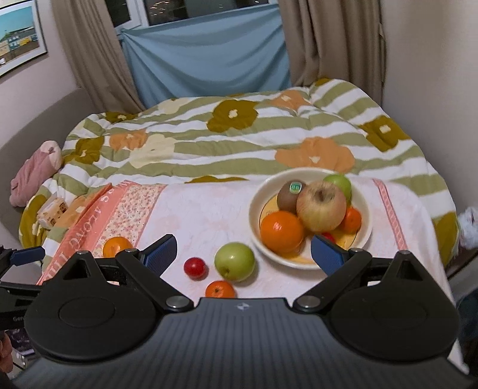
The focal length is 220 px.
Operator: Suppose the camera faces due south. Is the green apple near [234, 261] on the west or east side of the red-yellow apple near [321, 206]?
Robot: East.
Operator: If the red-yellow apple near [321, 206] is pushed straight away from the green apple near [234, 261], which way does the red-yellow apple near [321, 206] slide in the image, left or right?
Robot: Right.
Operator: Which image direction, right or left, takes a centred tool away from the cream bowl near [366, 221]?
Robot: Left.
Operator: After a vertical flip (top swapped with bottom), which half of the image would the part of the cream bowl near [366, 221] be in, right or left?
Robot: Right.
